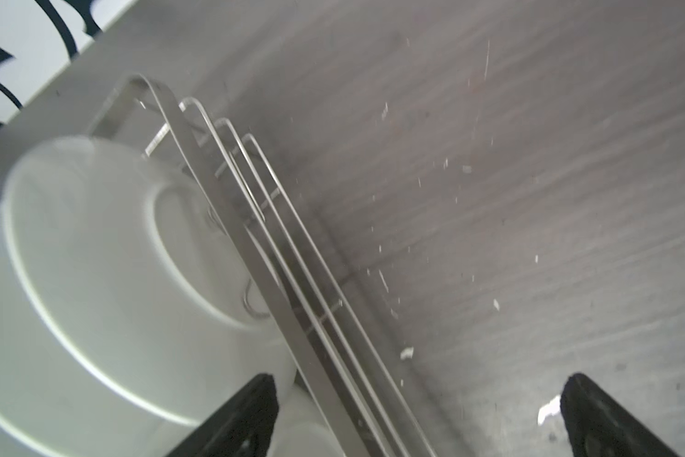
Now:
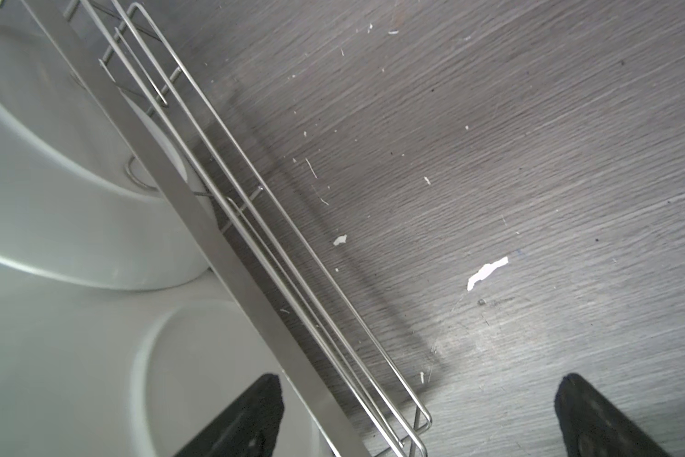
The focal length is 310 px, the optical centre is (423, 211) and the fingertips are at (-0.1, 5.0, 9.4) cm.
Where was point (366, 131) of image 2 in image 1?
[438, 252]
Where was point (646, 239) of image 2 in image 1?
out of view
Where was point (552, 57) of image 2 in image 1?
[620, 203]
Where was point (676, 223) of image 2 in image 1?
out of view
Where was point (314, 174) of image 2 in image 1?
[385, 287]
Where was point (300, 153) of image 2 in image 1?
[374, 266]
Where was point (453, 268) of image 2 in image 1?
[522, 397]
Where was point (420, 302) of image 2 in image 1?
[487, 428]
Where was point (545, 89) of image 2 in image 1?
[614, 231]
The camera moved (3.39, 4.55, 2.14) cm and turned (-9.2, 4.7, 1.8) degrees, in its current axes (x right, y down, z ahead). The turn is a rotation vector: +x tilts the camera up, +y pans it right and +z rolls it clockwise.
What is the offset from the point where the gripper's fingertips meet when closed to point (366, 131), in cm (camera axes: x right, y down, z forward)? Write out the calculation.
Same point in image 1: (438, 252)
Lens distortion: small, but non-square pixels can throw off triangulation
Depth ≈ 22.6 cm
Right of the camera ≈ -4.1 cm
Down from the camera ≈ -5.5 cm
Offset = (right, down, depth) − fingertips = (-4.1, -5.5, 22.6) − (-0.1, 5.0, 9.4) = (-4.0, -10.5, 13.2) cm
Would closing now pinch that exact spot? no
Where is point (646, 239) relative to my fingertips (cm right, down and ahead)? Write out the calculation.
Same point in image 1: out of view, so can't triangulate
Depth ≈ 18.5 cm
Right of the camera = (x − centre x) × depth / focal length = (646 − 423) × 18.5 / 310 = 13.3 cm
Down from the camera = (y − centre y) × depth / focal length = (239 − 211) × 18.5 / 310 = 1.7 cm
Offset = (right, down, depth) − fingertips = (13.3, 1.7, 18.5) − (-0.1, 5.0, 9.4) = (13.4, -3.3, 9.1) cm
Would closing now pinch that exact spot? no
